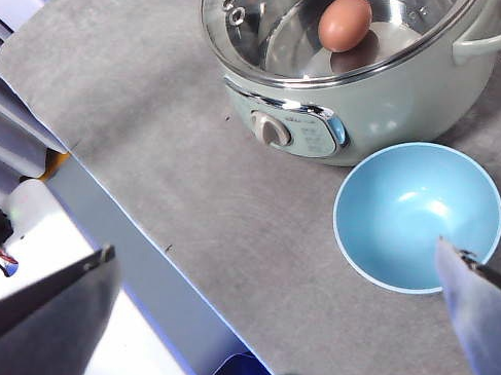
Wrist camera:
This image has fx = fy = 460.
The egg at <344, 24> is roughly 5 cm across.
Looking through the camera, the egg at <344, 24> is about 41 cm away.
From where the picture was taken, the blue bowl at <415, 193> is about 39 cm away.
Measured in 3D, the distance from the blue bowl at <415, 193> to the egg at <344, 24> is 16 cm.
